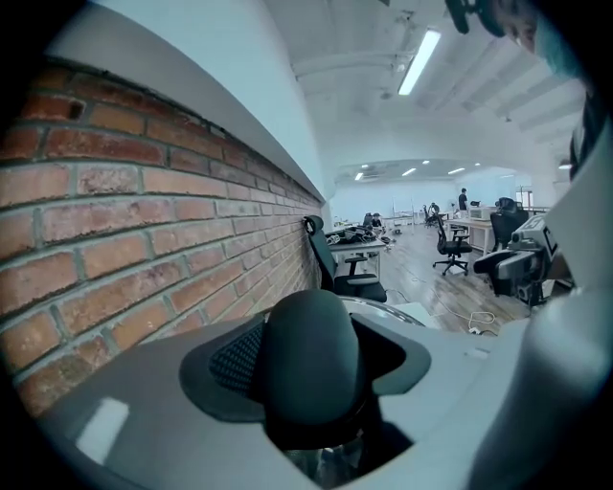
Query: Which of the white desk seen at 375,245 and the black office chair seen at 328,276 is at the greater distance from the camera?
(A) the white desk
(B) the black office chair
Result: A
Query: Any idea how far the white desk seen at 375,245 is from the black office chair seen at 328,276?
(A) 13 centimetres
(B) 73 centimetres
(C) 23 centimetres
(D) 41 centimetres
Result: B
